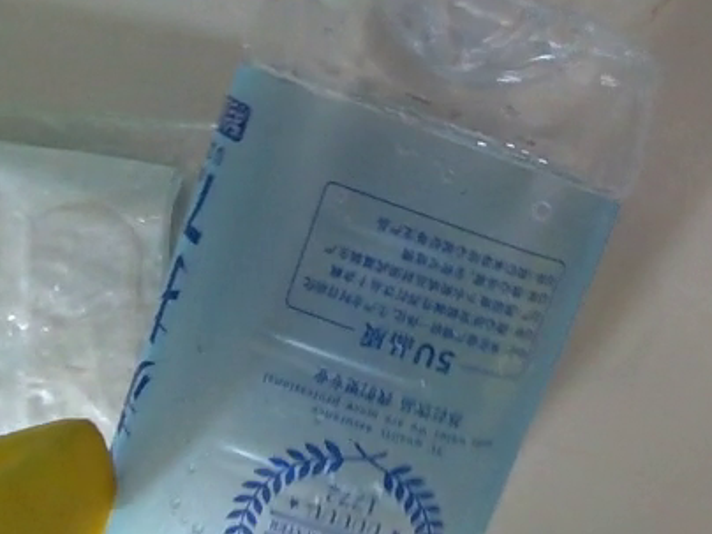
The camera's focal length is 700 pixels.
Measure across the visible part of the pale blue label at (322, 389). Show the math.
True size ≈ 5.2 cm
Opposite edges: (152, 333), (513, 453)
Size in pixels = √((513 - 152)² + (453 - 333)²) = 380 px
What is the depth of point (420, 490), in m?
0.09
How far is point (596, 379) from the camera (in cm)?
14.7
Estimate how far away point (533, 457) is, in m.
0.15
